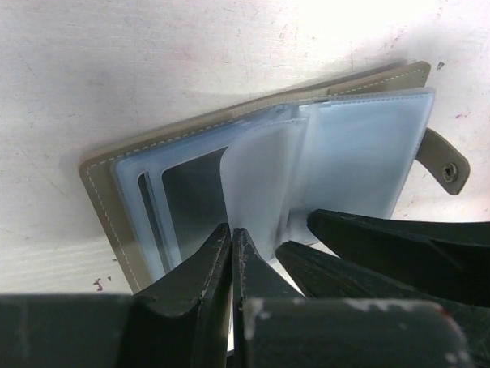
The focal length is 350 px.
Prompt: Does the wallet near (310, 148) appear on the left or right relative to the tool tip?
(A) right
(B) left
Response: A

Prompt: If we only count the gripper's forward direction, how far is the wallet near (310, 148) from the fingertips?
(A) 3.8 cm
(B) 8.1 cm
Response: A

